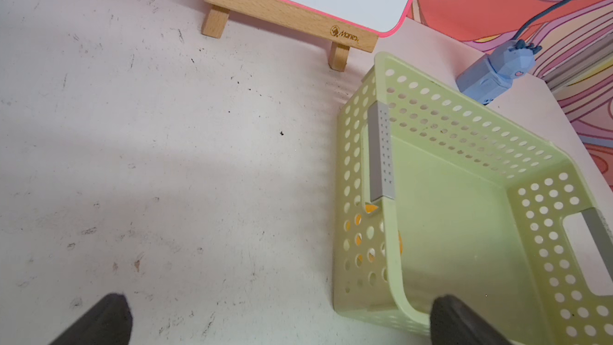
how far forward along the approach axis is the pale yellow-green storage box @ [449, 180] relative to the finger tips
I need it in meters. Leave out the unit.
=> 0.250
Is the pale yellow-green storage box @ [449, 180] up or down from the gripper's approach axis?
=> down
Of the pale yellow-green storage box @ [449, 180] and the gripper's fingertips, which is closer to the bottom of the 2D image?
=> the gripper's fingertips
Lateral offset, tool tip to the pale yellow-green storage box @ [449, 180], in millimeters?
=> 201 right
